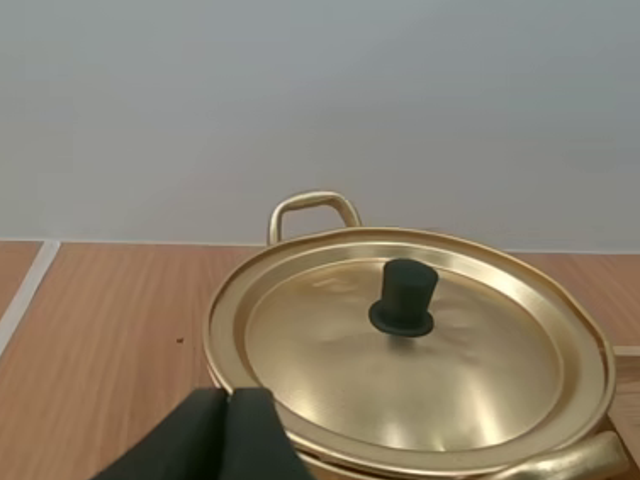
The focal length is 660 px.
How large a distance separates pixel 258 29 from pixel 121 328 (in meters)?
0.204

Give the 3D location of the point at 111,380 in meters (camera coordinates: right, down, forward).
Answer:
(-0.113, 0.076, 0.352)

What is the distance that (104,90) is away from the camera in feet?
1.410

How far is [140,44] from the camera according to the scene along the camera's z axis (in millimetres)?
416

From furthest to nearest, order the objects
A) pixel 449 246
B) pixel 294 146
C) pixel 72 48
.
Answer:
1. pixel 294 146
2. pixel 72 48
3. pixel 449 246

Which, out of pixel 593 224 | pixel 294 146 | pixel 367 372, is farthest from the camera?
pixel 593 224

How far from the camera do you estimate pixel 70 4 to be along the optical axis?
0.402 meters

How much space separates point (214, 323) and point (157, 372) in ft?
0.314

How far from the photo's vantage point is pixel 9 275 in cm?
43.8

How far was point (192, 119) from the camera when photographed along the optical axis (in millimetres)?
443

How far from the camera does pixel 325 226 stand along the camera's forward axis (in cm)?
48.9

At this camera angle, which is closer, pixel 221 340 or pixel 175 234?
pixel 221 340

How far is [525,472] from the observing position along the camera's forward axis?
0.192m

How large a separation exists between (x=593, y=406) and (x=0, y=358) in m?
0.304

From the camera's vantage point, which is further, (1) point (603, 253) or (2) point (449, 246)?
(1) point (603, 253)

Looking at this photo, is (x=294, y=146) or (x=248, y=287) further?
(x=294, y=146)

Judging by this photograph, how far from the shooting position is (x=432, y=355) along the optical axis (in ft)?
0.866

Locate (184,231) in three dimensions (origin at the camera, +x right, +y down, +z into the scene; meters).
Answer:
(-0.100, -0.006, 0.484)

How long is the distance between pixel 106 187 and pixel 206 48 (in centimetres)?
12.4

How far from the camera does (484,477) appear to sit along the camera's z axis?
20.4cm

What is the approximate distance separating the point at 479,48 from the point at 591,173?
0.129m

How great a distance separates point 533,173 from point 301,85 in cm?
17.9

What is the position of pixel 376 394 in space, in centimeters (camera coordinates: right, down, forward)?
(2.1, 5.7, 24.5)
